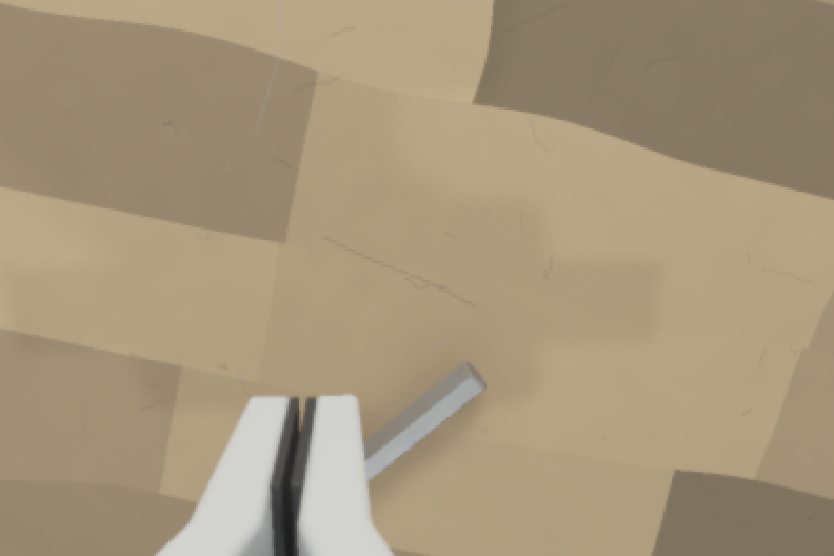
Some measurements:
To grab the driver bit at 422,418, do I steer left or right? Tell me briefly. I'd say right.
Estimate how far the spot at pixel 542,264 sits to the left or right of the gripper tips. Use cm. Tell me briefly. 5 centimetres to the right, roughly.
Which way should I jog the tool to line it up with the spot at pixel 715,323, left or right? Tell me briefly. Should be right.
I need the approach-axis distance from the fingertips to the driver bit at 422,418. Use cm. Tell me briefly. 6 centimetres.
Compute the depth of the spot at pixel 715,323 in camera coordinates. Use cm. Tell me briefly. I'd estimate 18 centimetres.
